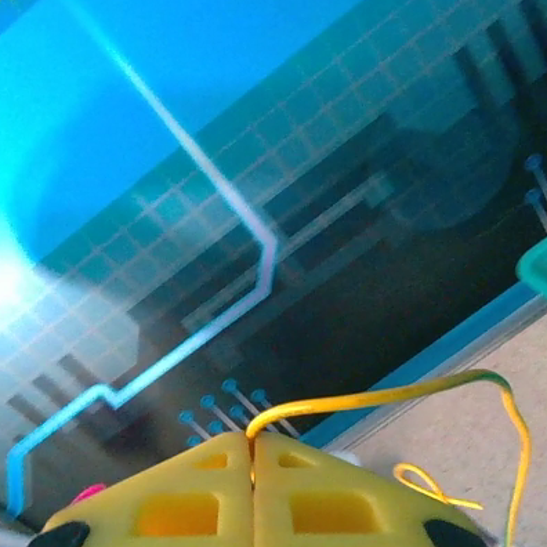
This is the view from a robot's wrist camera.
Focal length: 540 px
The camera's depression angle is 25 deg.
